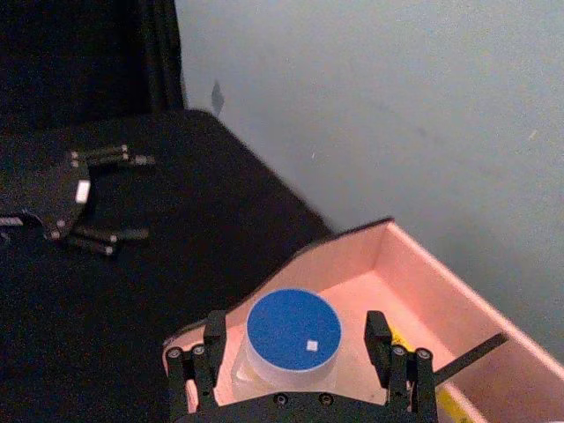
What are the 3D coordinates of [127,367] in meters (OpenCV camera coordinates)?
(-0.138, 0.140, 0.311)

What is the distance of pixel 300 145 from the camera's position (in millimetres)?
497

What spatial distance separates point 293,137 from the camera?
50.9cm

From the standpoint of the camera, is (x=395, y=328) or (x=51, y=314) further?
(x=51, y=314)

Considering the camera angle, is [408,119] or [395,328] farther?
[408,119]

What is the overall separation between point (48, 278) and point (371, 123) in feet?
1.29

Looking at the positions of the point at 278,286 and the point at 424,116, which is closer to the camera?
the point at 278,286

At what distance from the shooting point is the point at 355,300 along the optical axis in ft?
0.91

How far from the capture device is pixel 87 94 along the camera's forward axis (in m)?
0.80

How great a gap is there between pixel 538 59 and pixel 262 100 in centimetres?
39.7

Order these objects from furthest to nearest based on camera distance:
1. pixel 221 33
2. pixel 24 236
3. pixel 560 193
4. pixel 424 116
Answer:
pixel 221 33 → pixel 24 236 → pixel 424 116 → pixel 560 193

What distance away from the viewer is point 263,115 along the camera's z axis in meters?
0.57

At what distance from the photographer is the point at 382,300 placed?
0.915 feet

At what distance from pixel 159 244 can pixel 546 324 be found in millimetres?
400

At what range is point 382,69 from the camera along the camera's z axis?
0.33 m

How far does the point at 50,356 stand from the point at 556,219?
429 millimetres

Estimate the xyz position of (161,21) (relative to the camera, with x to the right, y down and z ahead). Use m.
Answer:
(-0.267, -0.429, 0.776)

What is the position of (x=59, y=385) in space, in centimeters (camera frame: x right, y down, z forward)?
(-19.0, 15.0, 29.6)

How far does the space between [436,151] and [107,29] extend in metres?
0.77

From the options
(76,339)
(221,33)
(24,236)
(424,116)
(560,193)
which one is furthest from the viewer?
(221,33)

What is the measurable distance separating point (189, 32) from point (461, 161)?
0.68 meters

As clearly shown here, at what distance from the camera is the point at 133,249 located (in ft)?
1.41

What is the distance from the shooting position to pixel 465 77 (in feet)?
0.86
